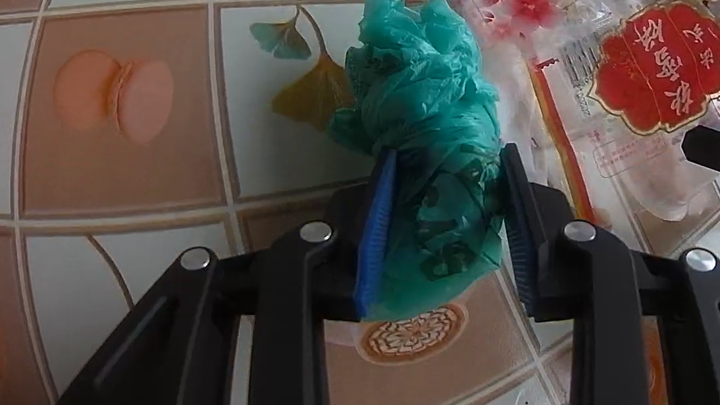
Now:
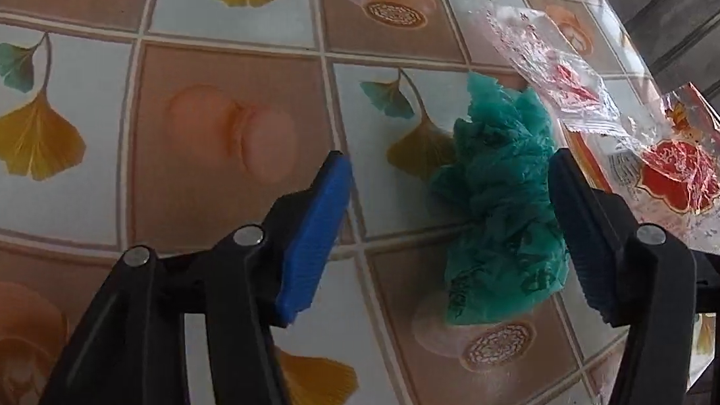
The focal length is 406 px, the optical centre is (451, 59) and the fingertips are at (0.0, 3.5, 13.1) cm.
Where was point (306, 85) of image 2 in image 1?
[189, 35]
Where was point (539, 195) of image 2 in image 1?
[449, 133]
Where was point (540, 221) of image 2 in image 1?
[449, 171]
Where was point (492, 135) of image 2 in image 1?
[383, 59]
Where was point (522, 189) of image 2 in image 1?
[425, 127]
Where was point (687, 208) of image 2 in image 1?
[657, 126]
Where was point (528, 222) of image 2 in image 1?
[434, 173]
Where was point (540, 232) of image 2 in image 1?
[450, 187]
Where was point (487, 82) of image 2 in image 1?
out of view
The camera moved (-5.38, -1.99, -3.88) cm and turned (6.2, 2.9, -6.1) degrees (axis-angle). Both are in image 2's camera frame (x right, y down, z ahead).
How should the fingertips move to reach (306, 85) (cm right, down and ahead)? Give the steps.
In image 1: (189, 35)
Lens distortion: too large to triangulate
Depth by eye ~ 18.8 cm
Right of the camera ~ -7.0 cm
Down from the camera ~ 1.2 cm
Offset = (right, down, depth) - fingertips = (-7.0, 1.2, 18.8) - (0.0, 3.5, 13.1) = (-7.0, -2.3, 5.7) cm
Between the fingers? no
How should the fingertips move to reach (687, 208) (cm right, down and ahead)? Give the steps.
In image 1: (657, 126)
Lens distortion: too large to triangulate
Depth by eye ~ 20.9 cm
Right of the camera ~ 14.7 cm
Down from the camera ~ 9.3 cm
Offset = (right, down, depth) - fingertips = (14.7, 9.3, 20.9) - (0.0, 3.5, 13.1) = (14.7, 5.8, 7.8) cm
Between the fingers? no
